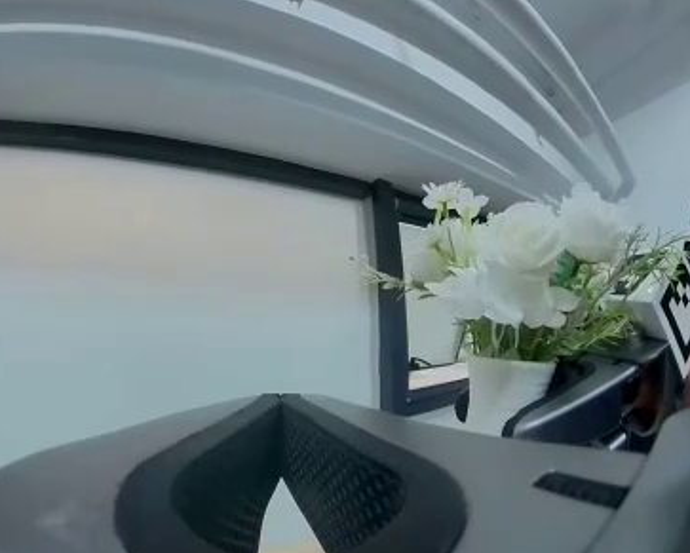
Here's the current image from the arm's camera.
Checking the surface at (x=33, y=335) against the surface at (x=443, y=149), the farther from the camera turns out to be the surface at (x=443, y=149).
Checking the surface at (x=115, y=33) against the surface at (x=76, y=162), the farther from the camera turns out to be the surface at (x=76, y=162).
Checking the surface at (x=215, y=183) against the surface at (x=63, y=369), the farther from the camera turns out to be the surface at (x=215, y=183).
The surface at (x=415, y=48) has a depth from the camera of 77.2 cm.
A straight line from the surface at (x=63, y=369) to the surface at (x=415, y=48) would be 140.1 cm long.
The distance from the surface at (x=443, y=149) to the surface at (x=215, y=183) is 82.6 cm.
